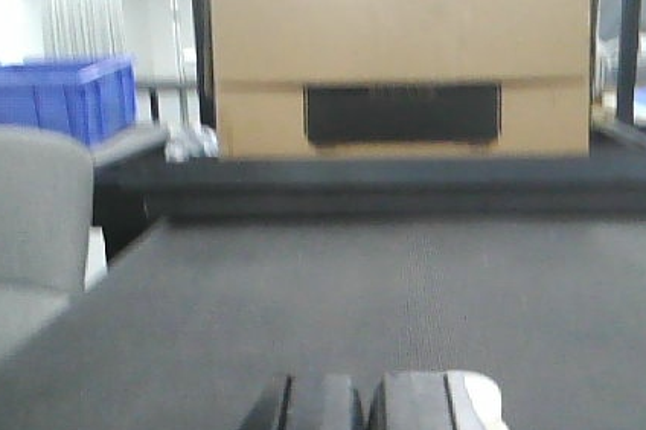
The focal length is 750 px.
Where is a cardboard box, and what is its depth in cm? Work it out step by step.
Pixel: (389, 40)
Edge pixels: (215, 72), (588, 63)
Size in pixels = sqrt((588 - 215)^2 + (72 - 63)^2) = 373 px
Actual size: about 45.2 cm
Distance from the camera = focal length * actual size / size in pixels = 750 * 45.2 / 373 = 90.9 cm
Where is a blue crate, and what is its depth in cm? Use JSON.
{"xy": [81, 98], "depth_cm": 144.7}
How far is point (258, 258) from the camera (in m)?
0.791
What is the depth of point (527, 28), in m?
0.884
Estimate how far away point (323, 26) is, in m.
0.888
